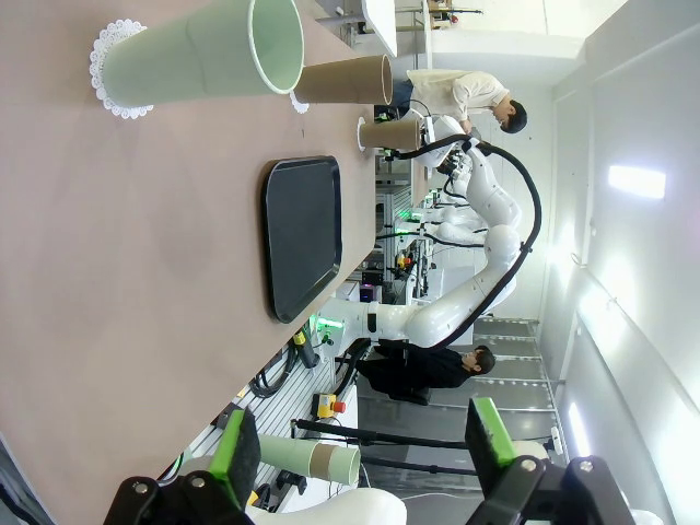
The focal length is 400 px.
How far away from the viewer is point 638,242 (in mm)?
2330

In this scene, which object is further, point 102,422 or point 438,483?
point 438,483

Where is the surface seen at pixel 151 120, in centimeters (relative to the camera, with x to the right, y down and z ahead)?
(-19.1, -13.9, 33.3)

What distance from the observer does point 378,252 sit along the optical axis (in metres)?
2.88

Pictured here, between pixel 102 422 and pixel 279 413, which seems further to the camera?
pixel 279 413

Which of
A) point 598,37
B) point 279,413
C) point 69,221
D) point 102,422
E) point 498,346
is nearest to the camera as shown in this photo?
point 69,221

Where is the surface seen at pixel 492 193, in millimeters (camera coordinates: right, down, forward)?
(433, -214, 1116)

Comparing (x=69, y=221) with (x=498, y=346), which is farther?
(x=498, y=346)

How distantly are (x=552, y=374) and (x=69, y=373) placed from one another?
200.73 inches

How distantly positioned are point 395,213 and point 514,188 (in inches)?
116.53

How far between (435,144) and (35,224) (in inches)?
42.46

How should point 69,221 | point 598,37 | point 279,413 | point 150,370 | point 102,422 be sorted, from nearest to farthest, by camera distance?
point 69,221 < point 102,422 < point 150,370 < point 279,413 < point 598,37

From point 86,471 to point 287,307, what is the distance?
436mm

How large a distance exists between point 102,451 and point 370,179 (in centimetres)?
104.3

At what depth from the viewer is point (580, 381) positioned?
11.132ft

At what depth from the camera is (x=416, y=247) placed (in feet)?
9.96

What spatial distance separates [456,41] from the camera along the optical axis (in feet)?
11.36

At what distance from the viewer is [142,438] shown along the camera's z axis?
13.34 inches

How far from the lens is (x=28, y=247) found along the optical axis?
219 mm

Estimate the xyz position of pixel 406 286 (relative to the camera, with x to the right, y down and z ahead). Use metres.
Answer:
(0.401, 0.149, 2.695)

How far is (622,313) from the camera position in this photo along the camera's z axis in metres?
2.52

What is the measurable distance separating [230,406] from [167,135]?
56.0cm

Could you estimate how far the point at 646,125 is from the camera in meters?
2.05
